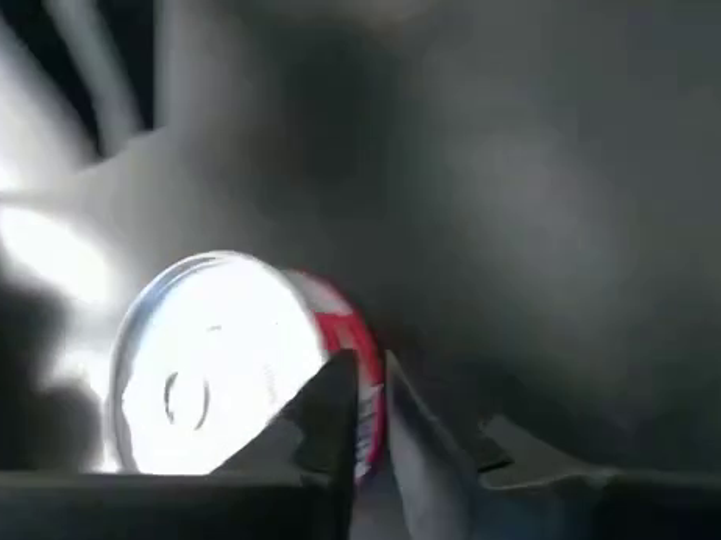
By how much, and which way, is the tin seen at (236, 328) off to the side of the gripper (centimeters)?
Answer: Left 3.7 centimeters
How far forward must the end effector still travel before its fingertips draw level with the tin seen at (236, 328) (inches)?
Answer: 1.3 inches
